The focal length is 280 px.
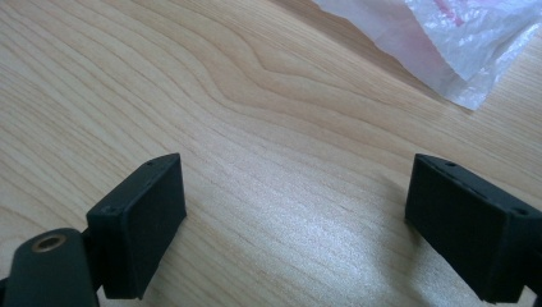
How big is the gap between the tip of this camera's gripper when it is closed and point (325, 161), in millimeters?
14

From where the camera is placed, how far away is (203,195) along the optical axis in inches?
4.24

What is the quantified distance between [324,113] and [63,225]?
4.40 inches

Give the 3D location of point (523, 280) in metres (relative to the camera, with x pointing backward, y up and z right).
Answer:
(-0.063, -0.029, 0.057)

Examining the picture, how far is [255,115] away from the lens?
123 millimetres

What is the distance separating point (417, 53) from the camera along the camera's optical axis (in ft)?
0.46

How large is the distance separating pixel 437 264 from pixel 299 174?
58mm

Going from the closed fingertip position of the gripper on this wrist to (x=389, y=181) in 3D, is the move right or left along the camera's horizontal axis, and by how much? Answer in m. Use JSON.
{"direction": "right", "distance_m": 0.038}

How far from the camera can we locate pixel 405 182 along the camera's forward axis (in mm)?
110

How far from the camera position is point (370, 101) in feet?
0.41

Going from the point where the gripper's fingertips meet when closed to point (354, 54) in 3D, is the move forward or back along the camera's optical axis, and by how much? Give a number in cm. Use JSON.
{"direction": "forward", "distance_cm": 2.7}

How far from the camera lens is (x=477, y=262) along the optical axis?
0.219ft

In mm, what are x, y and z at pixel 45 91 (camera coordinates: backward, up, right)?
(-131, 29, -107)

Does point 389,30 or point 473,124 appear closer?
point 473,124

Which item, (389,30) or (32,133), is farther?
(389,30)

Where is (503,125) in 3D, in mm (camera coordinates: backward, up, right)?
(-120, 12, 101)

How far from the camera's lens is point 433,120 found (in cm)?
12.2

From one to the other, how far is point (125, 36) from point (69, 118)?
0.06m

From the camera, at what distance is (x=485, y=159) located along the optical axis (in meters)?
0.11

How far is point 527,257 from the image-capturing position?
61 millimetres

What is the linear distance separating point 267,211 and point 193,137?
0.04 meters

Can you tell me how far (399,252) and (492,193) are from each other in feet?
0.14

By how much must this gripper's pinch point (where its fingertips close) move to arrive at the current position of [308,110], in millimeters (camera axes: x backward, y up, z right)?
(-12, 26, 8)

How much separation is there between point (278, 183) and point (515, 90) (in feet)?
0.39

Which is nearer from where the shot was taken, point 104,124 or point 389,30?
point 104,124
